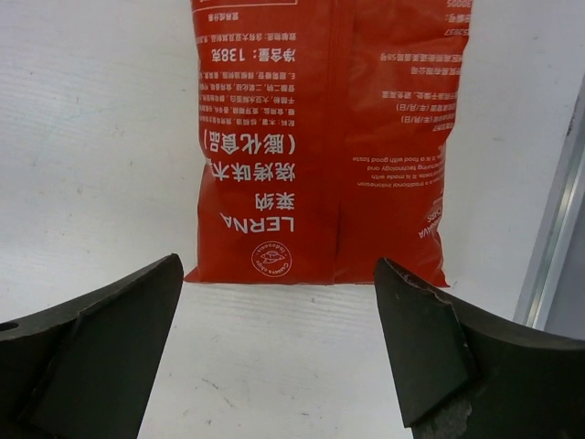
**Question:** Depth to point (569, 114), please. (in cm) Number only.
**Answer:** 25.8

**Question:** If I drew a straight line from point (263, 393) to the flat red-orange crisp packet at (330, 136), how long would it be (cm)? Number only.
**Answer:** 22.6

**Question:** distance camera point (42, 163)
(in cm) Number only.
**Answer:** 27.4

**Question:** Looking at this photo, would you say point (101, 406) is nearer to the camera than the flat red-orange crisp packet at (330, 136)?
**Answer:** yes

